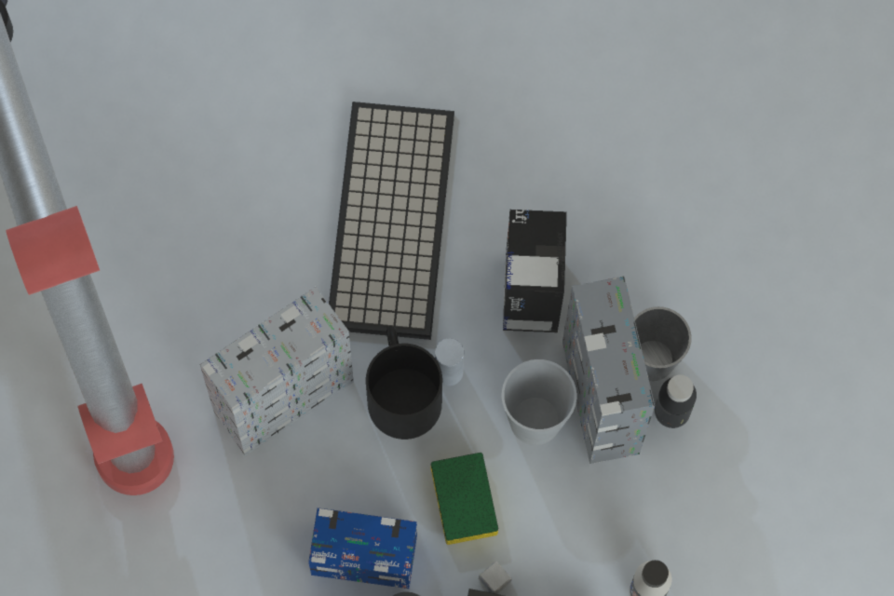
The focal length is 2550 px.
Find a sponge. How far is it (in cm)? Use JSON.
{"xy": [464, 498], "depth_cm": 305.2}
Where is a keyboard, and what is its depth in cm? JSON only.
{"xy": [391, 219], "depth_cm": 317.7}
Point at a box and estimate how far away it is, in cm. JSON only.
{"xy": [535, 270], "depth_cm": 299.8}
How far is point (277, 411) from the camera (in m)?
3.018
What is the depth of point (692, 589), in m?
3.050
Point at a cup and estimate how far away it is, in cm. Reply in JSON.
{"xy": [538, 400], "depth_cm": 311.6}
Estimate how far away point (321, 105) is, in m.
3.238
